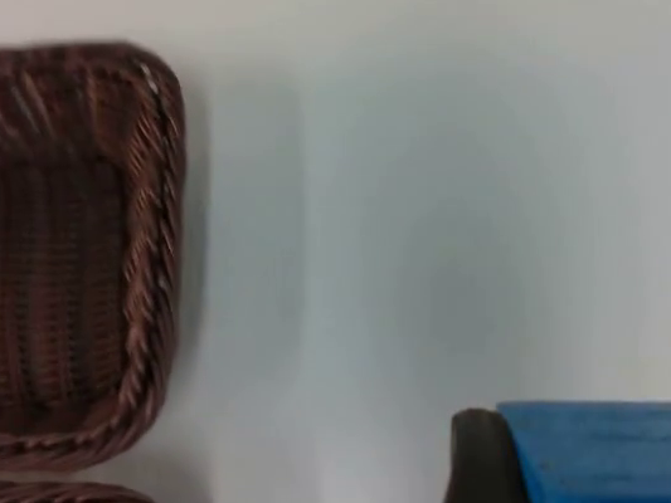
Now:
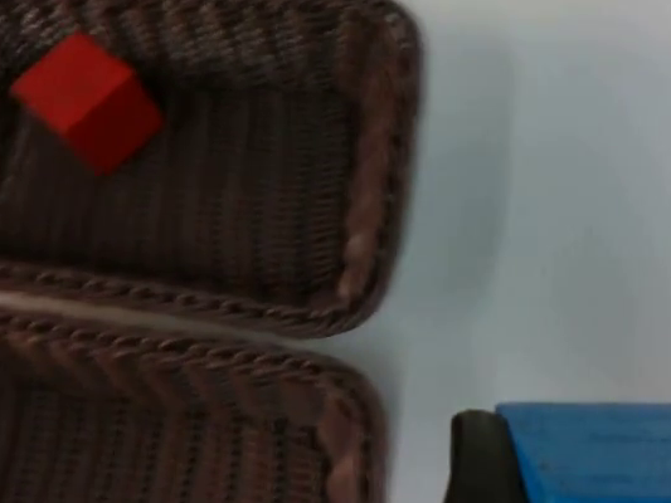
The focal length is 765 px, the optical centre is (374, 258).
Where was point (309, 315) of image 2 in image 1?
[76, 440]
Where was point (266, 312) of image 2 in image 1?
[27, 446]
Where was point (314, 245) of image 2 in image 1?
[95, 342]
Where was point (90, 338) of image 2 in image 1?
out of view
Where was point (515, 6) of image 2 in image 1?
[295, 41]
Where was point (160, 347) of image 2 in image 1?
out of view
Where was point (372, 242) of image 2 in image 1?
[142, 338]
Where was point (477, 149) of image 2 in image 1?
[274, 201]
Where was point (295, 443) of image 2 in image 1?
out of view
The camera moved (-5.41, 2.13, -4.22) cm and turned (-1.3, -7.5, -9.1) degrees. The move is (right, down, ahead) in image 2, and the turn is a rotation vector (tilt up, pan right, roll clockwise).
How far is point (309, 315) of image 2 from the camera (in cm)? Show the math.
Match in image 1: (76, 440)
Lens distortion: small
Without the rotation = (76, 440) rotated by (1.3, 7.5, 9.1) degrees = (165, 375)
Shift in x = 165 - 309 = -144 px
Pixels from centre = 165 - 374 = -209 px
Depth = (focal length * move right - pixels from centre * move ahead) / shift = (765 * (-5.41) - (-209) * (-4.22)) / (-144) = (-4138.65 - 881.98) / (-144) = -5020.63 / (-144) = 34.9 cm
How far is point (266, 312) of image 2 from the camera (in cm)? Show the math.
Match in image 1: (27, 446)
Lens distortion: small
Without the rotation = (27, 446) rotated by (1.3, 7.5, 9.1) degrees = (120, 372)
Shift in x = 120 - 266 = -146 px
Pixels from centre = 120 - 374 = -254 px
Depth = (focal length * move right - pixels from centre * move ahead) / shift = (765 * (-5.41) - (-254) * (-4.22)) / (-146) = (-4138.65 - 1071.88) / (-146) = -5210.53 / (-146) = 35.7 cm
